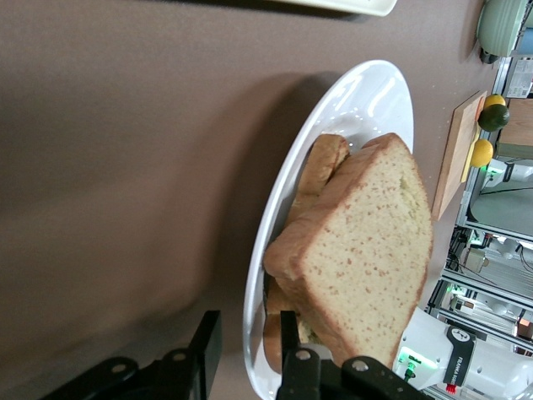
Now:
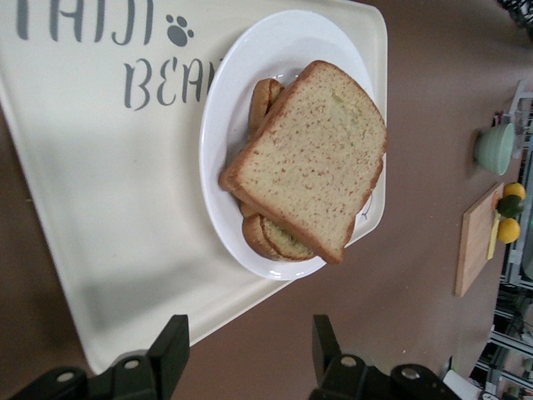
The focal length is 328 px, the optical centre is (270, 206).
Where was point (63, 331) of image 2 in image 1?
out of view
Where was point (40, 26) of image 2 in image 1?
out of view
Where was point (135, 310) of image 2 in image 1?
out of view
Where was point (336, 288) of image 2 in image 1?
hidden
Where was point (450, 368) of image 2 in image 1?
hidden
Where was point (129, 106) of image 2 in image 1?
out of view
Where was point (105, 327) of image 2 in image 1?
out of view
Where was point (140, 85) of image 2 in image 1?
out of view
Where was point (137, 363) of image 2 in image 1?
on the gripper
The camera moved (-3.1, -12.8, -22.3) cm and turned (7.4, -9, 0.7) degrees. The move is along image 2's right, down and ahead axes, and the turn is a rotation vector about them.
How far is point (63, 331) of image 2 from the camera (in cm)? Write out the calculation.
In image 1: out of view, so can't triangulate
Estimated depth ~ 19.7 cm
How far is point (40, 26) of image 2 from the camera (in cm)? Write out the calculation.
In image 1: out of view, so can't triangulate
Estimated depth ~ 16.7 cm
